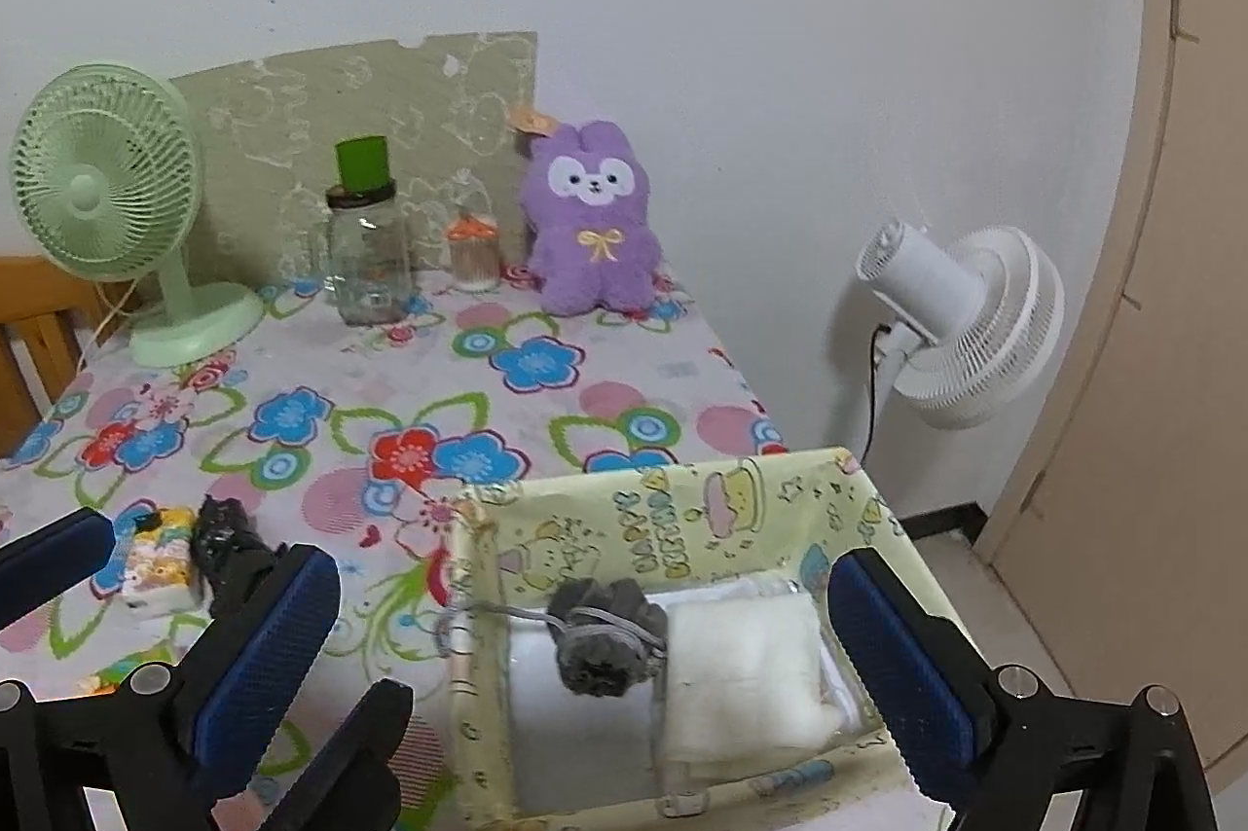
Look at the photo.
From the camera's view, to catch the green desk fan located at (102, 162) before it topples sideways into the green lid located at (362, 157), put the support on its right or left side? Right
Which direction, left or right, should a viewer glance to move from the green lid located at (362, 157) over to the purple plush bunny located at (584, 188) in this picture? Right
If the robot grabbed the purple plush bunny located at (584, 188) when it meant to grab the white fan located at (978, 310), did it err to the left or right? Left
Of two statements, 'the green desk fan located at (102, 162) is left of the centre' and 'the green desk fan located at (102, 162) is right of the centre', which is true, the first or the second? The first
